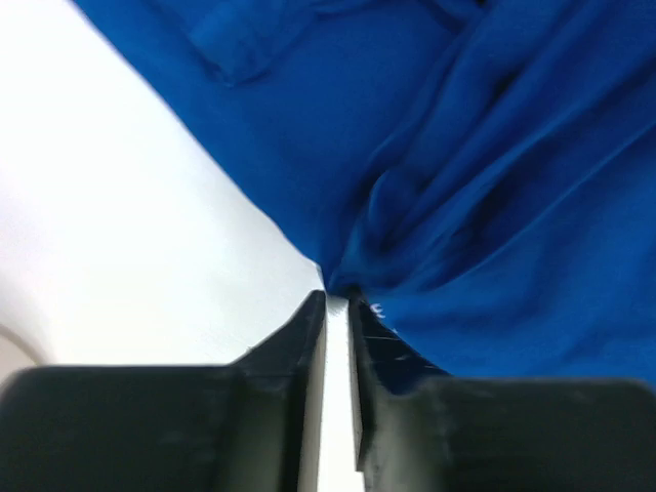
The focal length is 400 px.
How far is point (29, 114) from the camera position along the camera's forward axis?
203 millimetres

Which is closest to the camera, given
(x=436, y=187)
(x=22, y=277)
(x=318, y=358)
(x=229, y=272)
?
(x=318, y=358)

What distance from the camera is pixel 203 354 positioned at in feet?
0.728

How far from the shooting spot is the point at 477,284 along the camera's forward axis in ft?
0.538

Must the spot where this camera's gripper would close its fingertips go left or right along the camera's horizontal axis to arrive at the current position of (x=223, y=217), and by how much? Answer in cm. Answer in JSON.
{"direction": "left", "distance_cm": 5.4}

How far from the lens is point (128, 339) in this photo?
231 millimetres

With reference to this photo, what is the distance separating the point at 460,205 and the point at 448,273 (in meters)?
0.029

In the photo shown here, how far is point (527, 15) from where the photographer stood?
0.439 ft

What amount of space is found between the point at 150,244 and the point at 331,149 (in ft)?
0.362

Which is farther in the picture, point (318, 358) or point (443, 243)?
point (443, 243)

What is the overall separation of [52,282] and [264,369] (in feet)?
0.711

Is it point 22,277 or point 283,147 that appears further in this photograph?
point 22,277

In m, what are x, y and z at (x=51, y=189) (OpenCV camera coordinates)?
(-0.151, -0.031, 0.213)

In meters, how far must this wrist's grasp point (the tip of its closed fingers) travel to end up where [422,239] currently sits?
0.042

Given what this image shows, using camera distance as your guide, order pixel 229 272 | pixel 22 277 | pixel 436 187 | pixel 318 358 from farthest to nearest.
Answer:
1. pixel 22 277
2. pixel 229 272
3. pixel 436 187
4. pixel 318 358

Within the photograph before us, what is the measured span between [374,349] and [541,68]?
0.389ft

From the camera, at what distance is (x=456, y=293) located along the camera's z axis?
165 mm

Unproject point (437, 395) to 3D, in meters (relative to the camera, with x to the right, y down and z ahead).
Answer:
(0.009, 0.013, 0.035)

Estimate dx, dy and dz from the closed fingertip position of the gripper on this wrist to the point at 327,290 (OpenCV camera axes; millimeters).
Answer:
(-4, 1, 34)

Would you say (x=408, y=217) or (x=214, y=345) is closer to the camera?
(x=408, y=217)

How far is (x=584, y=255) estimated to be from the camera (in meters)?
0.152

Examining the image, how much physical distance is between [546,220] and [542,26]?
0.226 ft

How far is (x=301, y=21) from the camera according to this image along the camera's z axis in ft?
0.516

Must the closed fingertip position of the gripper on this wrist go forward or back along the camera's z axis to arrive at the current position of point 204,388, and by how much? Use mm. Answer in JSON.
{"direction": "back", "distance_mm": 115}

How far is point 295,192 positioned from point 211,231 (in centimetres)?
5.1

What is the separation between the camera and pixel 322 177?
0.176m

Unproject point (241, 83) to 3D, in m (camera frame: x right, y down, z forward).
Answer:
(-0.040, -0.070, 0.172)
